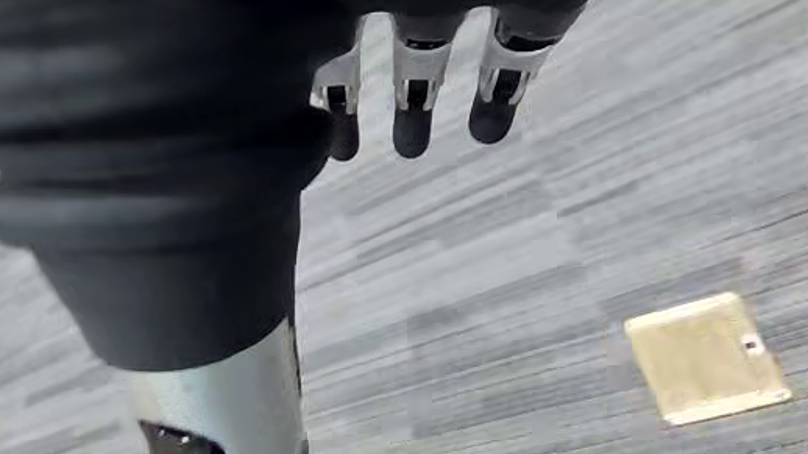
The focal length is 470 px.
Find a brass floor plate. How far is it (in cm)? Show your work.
Pixel: (705, 362)
Edges: (692, 303), (723, 416)
Apparent size = √((723 - 692)² + (416 - 303)²) = 117 px
True size ≈ 11.5 cm
Distance from the camera = focal length · true size / apparent size = 470 · 11.5 / 117 = 46.2 cm
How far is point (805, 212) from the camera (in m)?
0.483
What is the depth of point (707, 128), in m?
0.554
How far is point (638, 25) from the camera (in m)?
0.633
